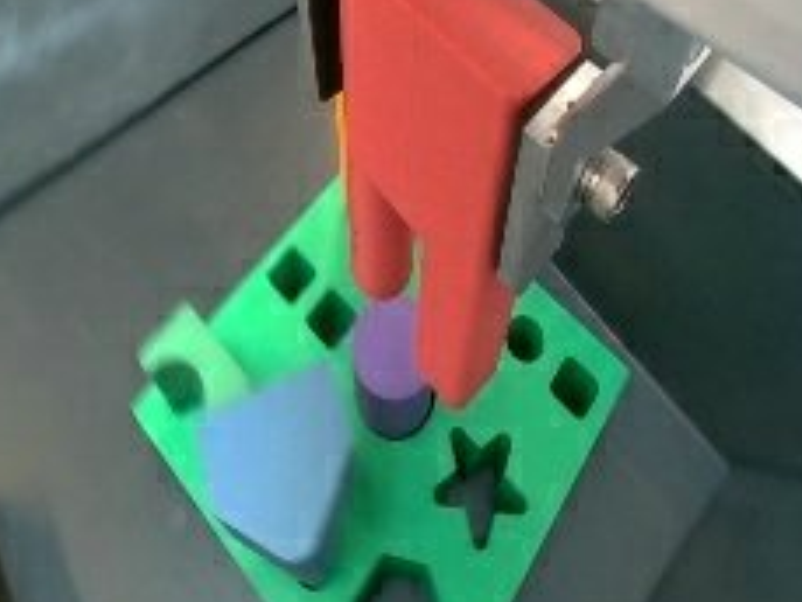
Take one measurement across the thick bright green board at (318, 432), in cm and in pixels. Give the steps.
True size ≈ 24.0 cm
Opposite edges: (147, 343), (539, 547)
Size in the image = √((539 − 147)² + (547 − 343)²) = 442 px
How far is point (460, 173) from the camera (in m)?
0.125
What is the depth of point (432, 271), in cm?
15.3
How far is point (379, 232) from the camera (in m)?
0.180
